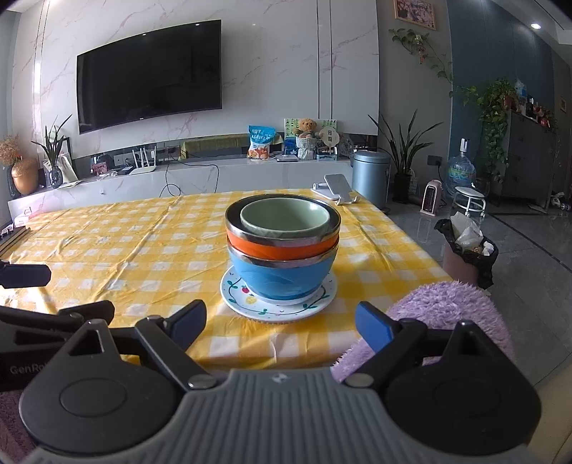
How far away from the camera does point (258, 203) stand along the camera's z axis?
31.0cm

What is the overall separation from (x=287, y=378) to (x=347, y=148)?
1.97 m

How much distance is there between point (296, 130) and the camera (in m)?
1.78

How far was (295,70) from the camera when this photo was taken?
162.2 cm

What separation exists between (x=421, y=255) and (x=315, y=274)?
252 millimetres

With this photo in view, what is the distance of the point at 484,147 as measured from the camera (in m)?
1.89

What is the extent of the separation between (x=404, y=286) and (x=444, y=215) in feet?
5.55

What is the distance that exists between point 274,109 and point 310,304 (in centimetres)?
175.9

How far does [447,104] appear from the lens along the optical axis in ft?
5.82

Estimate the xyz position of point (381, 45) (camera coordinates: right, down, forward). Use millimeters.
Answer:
(772, -1516, 1564)

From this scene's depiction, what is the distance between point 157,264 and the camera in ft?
1.32

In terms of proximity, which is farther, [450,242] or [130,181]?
[130,181]

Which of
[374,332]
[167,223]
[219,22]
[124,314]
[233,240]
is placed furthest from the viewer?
[219,22]

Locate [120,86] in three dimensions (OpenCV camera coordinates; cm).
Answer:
(-116.5, -111.3, 143.5)

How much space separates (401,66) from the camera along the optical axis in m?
1.64

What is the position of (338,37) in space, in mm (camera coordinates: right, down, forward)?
(413, -1493, 1517)

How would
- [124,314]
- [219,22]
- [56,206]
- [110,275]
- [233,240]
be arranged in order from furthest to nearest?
[56,206]
[219,22]
[110,275]
[124,314]
[233,240]

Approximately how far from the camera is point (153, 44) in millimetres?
1332

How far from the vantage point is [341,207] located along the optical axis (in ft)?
2.04

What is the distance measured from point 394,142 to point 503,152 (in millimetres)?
1172

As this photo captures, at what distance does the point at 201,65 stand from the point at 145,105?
1.601 feet

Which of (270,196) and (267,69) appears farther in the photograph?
(267,69)

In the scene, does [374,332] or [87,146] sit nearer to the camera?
[374,332]
